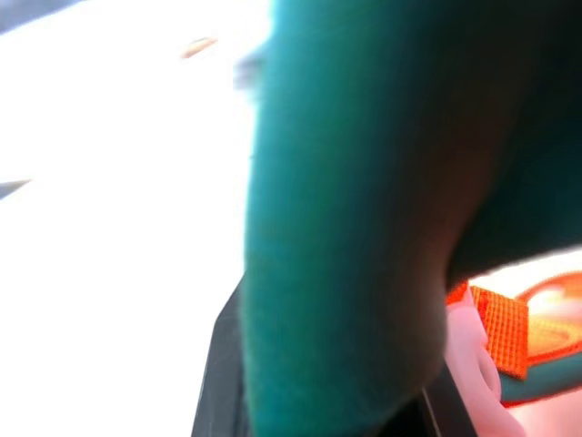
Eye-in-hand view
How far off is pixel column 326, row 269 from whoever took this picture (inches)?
2.6
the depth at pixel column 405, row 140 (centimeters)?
7.0
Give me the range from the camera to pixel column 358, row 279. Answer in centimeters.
6.8
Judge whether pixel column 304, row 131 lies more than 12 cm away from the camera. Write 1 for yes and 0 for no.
0
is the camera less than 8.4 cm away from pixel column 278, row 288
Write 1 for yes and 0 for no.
1
